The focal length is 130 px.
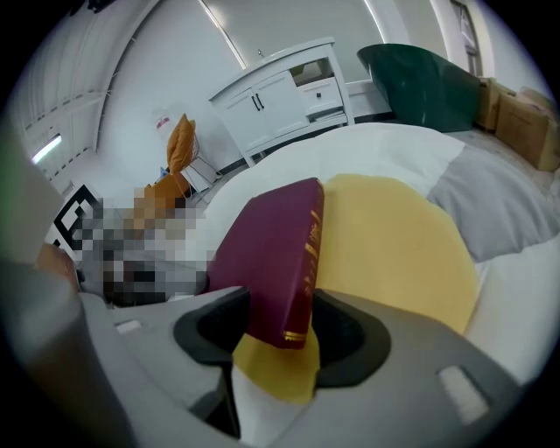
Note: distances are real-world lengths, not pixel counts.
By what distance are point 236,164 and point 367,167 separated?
170.9 cm

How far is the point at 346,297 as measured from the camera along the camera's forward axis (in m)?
0.071

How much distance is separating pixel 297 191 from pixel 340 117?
1.015m

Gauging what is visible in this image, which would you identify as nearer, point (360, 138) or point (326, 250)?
point (326, 250)

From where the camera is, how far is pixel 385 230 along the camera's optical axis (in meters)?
0.132

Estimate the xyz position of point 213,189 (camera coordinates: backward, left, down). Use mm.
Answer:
(-1476, 821, -479)

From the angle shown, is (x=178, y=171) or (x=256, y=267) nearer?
(x=256, y=267)

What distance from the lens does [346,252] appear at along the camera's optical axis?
0.462 feet

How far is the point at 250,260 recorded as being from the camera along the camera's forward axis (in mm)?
133

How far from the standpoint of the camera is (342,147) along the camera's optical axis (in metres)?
0.336

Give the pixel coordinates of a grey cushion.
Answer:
[500,206]

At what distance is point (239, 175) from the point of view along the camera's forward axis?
0.495 metres

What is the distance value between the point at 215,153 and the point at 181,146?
725mm

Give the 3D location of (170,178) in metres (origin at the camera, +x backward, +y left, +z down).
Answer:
(-1.557, 1.647, -0.739)

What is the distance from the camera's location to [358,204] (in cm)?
17.2

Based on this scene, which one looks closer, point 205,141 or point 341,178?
point 341,178

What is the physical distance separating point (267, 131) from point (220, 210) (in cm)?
85.7

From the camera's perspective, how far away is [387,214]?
14.2 cm
